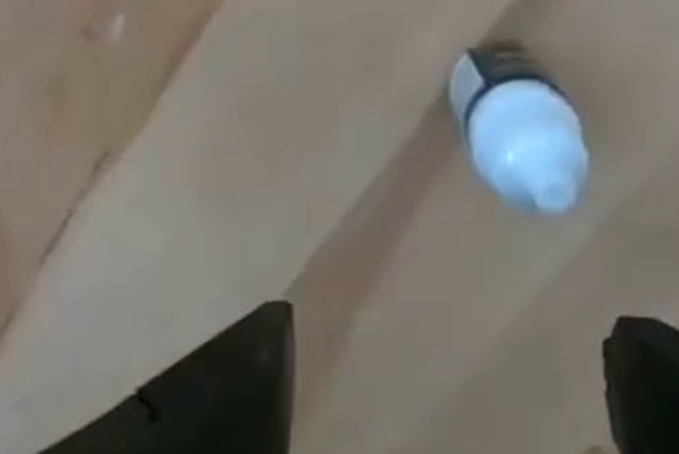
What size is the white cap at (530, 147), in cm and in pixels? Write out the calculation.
Actual size ≈ 1.8 cm
Edges: (470, 147), (584, 147)
Size in pixels = 584 − 470 = 114 px
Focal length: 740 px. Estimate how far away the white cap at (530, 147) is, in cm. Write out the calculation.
Distance = focal length × actual size / size in pixels = 740 × 1.8 / 114 = 11.7 cm
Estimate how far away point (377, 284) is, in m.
0.17
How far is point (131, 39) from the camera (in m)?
0.14
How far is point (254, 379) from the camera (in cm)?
8.1
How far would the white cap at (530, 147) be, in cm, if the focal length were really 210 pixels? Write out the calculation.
Distance = focal length × actual size / size in pixels = 210 × 1.8 / 114 = 3.3 cm
